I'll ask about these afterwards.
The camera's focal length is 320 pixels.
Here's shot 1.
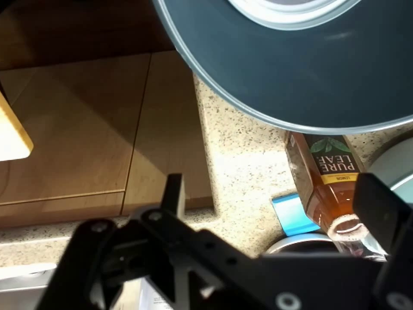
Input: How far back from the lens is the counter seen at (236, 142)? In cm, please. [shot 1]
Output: Seen from the camera, the counter seen at (236, 142) lies at a depth of 43.3 cm.
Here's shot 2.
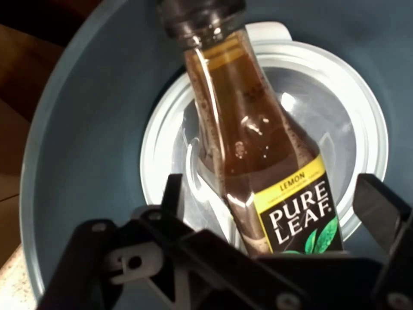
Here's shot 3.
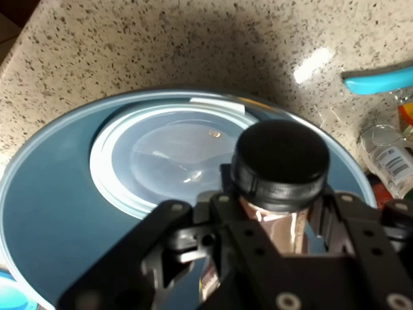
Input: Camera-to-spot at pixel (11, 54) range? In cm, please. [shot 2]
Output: The range from the camera to the spot at pixel (11, 54) is 113.5 cm.
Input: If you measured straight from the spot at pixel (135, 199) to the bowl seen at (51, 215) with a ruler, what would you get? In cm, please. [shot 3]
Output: The segment joining the spot at pixel (135, 199) and the bowl seen at (51, 215) has a length of 8.8 cm.
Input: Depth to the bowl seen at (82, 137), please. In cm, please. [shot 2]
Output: As far as I can tell, the bowl seen at (82, 137) is 18.7 cm from the camera.
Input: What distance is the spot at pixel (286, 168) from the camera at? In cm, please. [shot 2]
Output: The distance between the lens and the spot at pixel (286, 168) is 16.5 cm.
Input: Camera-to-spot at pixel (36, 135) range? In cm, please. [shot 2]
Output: Relative to the camera, the spot at pixel (36, 135) sits at a depth of 16.3 cm.
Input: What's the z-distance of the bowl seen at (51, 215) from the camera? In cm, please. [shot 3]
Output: Looking through the camera, the bowl seen at (51, 215) is about 27.4 cm away.
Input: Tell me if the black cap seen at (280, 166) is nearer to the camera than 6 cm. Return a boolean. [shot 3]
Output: False
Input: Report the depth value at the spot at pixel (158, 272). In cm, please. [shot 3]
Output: Looking through the camera, the spot at pixel (158, 272) is about 10.5 cm away.
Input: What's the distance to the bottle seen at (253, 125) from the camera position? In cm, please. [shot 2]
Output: The bottle seen at (253, 125) lies at roughly 16.1 cm from the camera.
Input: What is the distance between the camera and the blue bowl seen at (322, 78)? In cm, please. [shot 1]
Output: Relative to the camera, the blue bowl seen at (322, 78) sits at a depth of 28.1 cm.
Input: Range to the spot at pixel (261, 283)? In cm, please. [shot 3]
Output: Along the camera's viewing axis, the spot at pixel (261, 283) is 7.4 cm out.
